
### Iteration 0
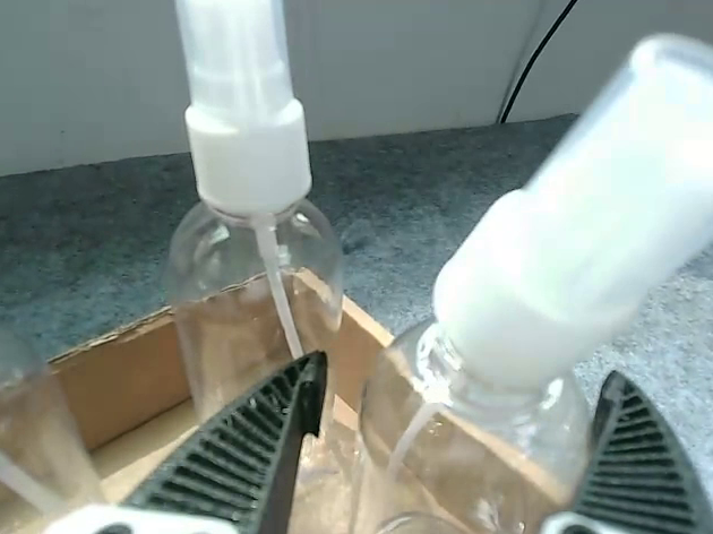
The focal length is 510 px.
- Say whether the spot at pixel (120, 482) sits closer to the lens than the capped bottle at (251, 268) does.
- no
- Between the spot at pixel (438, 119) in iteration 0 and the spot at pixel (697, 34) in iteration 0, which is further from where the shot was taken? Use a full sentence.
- The farther one is the spot at pixel (697, 34) in iteration 0.
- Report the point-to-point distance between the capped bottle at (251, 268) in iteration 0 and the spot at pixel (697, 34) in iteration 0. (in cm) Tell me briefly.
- I'd say 53.1 cm.

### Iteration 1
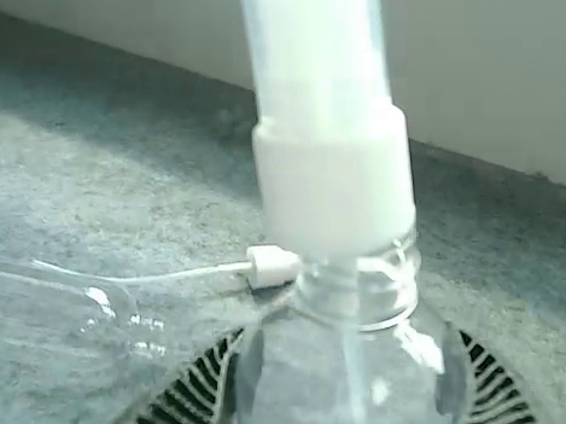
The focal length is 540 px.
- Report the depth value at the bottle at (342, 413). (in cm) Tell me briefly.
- The camera is 8.8 cm from the bottle at (342, 413).
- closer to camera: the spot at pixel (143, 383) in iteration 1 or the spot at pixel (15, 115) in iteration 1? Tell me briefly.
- The spot at pixel (143, 383) in iteration 1 sits closer.
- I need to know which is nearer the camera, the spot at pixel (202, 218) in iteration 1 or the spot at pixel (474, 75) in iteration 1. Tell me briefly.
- The spot at pixel (202, 218) in iteration 1 is closer.
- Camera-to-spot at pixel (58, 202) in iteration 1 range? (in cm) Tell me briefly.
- About 35.2 cm.
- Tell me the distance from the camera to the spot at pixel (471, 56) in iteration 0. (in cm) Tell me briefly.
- Roughly 36.7 cm.
